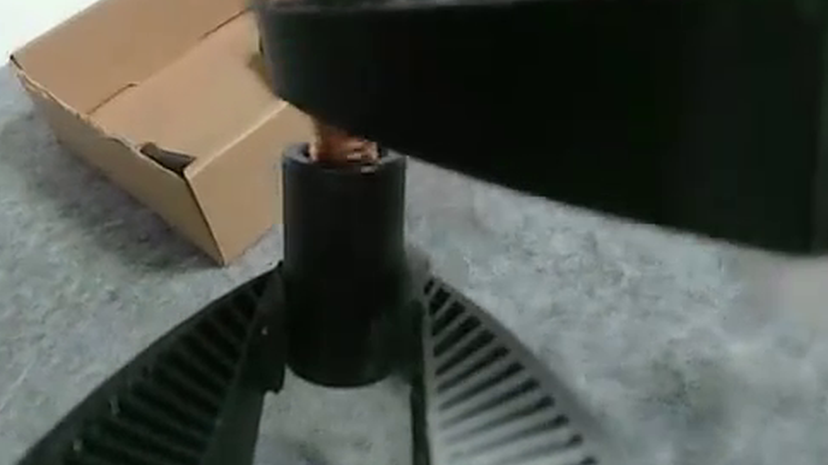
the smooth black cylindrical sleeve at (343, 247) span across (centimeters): 1.9
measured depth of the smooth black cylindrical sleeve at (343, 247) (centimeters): 11.1
